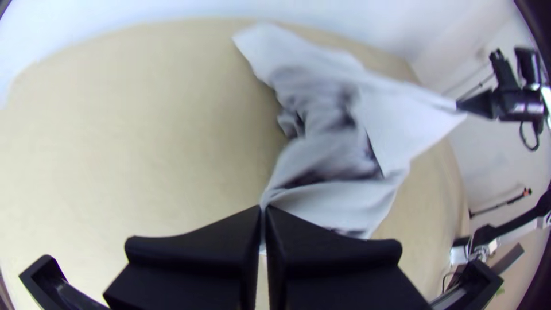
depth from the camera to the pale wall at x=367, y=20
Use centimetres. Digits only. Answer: 41.9
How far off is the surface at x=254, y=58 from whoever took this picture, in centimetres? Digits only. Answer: 27.2
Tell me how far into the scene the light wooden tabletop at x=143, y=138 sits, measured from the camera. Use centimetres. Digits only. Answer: 18.9
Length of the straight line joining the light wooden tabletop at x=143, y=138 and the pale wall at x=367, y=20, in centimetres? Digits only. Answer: 62.3
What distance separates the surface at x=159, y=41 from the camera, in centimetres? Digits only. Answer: 24.3
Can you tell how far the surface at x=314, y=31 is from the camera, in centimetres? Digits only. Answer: 39.1
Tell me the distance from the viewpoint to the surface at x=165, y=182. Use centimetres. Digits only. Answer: 18.2
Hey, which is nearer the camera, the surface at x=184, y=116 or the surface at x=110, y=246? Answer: surface at x=110, y=246
